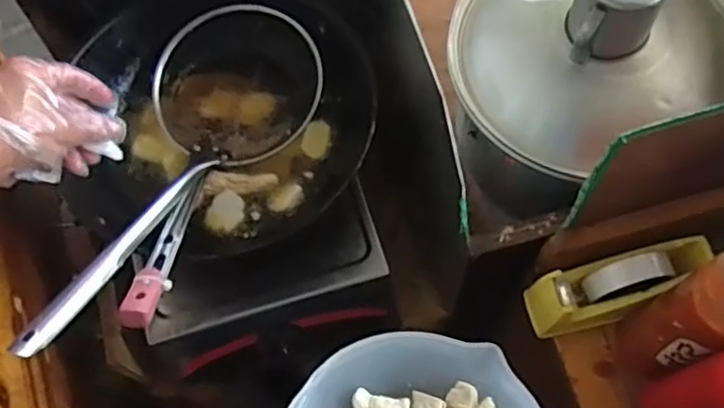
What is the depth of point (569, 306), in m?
0.627
